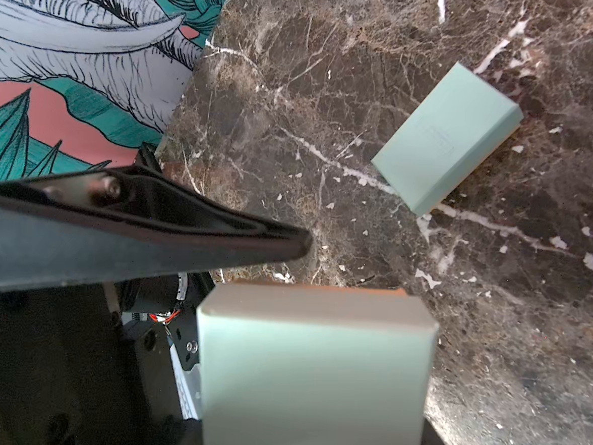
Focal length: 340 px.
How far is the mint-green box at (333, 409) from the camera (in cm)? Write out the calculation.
Actual size ≈ 5.0 cm
Edge pixels: (201, 409), (423, 409)
Size in pixels = 423 - 201 = 222 px
Distance from the camera = focal length · actual size / size in pixels = 340 · 5.0 / 222 = 7.7 cm
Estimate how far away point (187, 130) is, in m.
0.52
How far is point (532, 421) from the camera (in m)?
0.19
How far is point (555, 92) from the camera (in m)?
0.20
